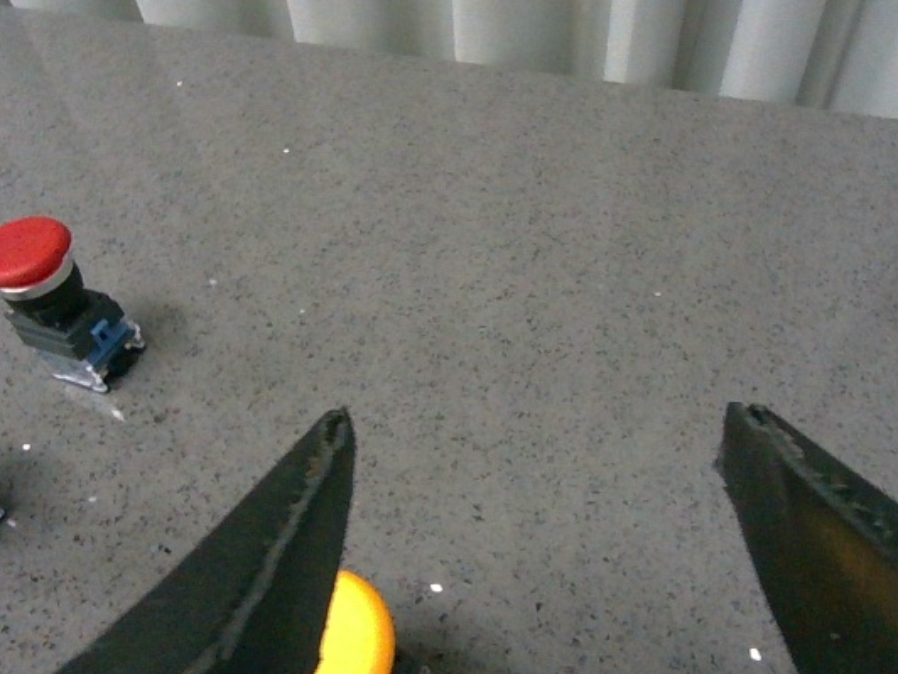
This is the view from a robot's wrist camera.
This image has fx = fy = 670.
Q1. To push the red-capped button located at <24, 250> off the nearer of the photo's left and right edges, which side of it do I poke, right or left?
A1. right

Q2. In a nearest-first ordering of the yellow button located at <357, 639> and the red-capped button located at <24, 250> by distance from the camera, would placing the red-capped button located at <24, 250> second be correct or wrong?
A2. correct

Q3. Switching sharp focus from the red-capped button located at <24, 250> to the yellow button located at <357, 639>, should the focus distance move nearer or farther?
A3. nearer

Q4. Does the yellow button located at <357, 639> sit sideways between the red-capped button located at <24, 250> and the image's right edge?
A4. yes

